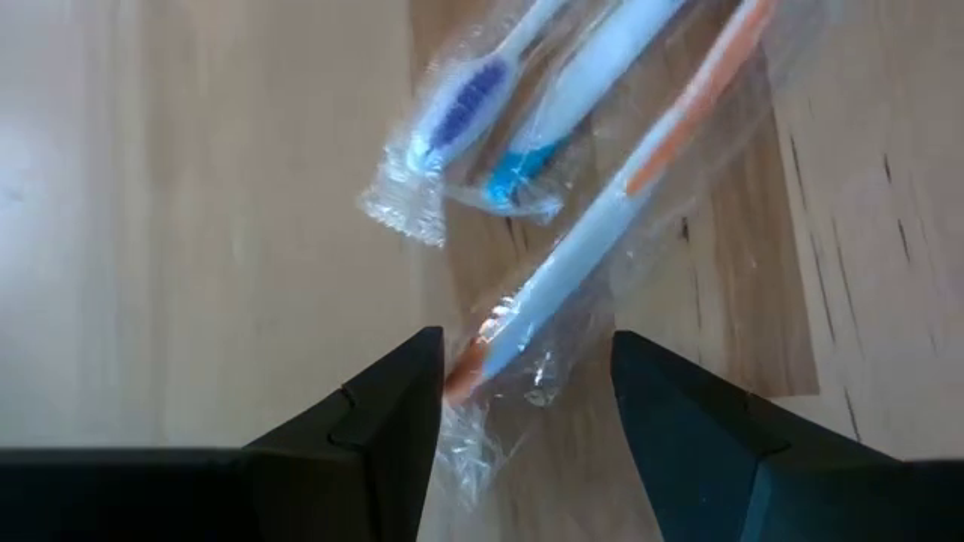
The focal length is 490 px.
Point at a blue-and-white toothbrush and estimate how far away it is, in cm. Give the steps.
Position in the image: (547, 122)
Edge pixels: (556, 78), (592, 108)
Apparent size = sqrt((592 - 556)**2 + (108 - 78)**2) = 47 px
Real size ~ 1.1 cm
Distance = focal length * real size / apparent size = 490 * 1.1 / 47 = 11.5 cm
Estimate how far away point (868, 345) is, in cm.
10.7
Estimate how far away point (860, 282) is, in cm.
10.9
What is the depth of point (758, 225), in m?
0.112
